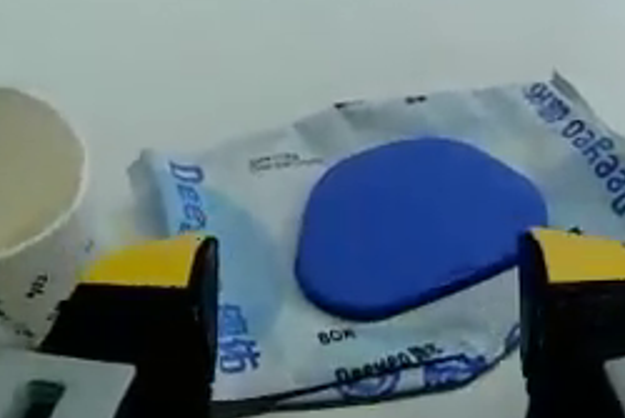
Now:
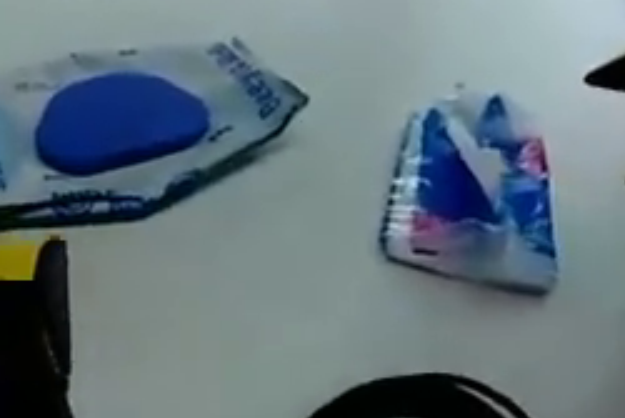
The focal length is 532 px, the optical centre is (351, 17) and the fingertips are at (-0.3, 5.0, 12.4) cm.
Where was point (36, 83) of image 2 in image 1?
[283, 156]
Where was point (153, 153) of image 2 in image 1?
[477, 278]
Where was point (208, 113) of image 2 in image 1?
[544, 206]
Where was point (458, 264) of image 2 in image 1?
out of view
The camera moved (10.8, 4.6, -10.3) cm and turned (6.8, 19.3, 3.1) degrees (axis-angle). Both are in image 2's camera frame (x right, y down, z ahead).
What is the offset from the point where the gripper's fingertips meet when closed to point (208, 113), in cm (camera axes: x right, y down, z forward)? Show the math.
Same point in image 1: (544, 206)
Lens distortion: too large to triangulate
Estimated depth ≈ 32.5 cm
Right of the camera ≈ -9.1 cm
Down from the camera ≈ 6.1 cm
From the fingertips = (right, down, depth) - fingertips = (-9.1, 6.1, 32.5) - (-0.3, 5.0, 12.4) = (-8.8, 1.1, 20.1) cm
Would the fingertips close on that exact spot? no
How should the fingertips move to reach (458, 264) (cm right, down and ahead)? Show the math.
Same point in image 1: out of view, so can't triangulate
Estimated depth ≈ 26.1 cm
Right of the camera ≈ 5.8 cm
Down from the camera ≈ 13.3 cm
From the fingertips = (right, down, depth) - fingertips = (5.8, 13.3, 26.1) - (-0.3, 5.0, 12.4) = (6.1, 8.3, 13.7) cm
Would the fingertips close on that exact spot? no
